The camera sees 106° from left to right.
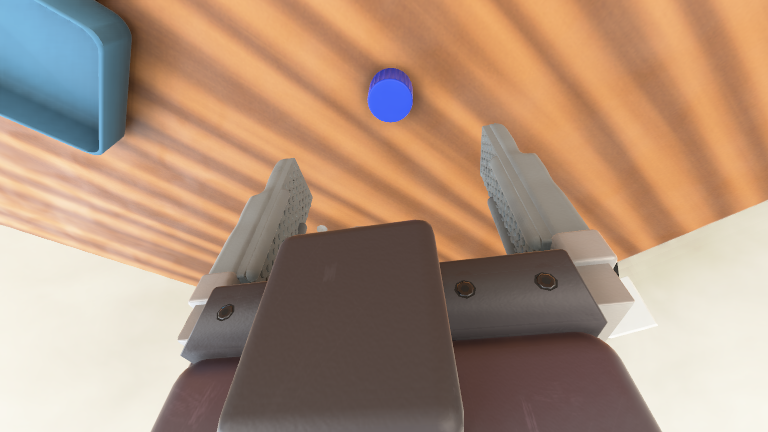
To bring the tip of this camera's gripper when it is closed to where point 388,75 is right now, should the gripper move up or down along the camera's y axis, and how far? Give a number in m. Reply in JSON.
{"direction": "up", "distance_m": 0.057}

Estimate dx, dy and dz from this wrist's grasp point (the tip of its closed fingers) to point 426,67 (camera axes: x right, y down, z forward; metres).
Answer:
(0.024, -0.066, 0.027)

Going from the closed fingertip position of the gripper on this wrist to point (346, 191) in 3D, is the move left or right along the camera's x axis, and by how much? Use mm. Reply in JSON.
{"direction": "left", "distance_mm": 36}

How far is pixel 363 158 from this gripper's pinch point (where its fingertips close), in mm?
83

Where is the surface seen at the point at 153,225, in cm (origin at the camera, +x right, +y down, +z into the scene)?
(-24.5, 1.0, 31.0)

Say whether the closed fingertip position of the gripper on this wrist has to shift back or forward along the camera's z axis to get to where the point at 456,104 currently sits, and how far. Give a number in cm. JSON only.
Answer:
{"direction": "forward", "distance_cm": 4.3}

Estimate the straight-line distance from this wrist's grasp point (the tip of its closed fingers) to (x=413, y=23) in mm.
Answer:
84

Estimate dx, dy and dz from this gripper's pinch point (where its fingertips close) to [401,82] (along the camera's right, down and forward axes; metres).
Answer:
(0.008, -0.052, 0.017)

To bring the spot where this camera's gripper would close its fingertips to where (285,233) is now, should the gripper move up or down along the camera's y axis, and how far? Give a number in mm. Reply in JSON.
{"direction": "down", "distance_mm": 35}

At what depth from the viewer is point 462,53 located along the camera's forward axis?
0.577ft

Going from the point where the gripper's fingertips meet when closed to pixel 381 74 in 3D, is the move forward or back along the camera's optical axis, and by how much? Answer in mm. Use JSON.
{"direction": "forward", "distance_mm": 24}

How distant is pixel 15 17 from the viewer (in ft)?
0.561

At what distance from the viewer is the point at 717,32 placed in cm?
16.2

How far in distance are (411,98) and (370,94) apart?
0.99 inches

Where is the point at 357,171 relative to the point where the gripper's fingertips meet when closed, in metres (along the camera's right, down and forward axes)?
(-0.025, -0.010, 0.089)

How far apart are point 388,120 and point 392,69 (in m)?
0.030

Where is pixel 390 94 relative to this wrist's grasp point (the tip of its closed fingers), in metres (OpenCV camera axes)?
(0.001, -0.047, 0.022)

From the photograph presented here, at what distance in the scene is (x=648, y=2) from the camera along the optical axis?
0.154 metres

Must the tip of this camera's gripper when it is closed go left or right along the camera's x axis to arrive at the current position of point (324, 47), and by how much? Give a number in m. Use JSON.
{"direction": "left", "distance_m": 0.039}

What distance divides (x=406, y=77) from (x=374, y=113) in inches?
1.17
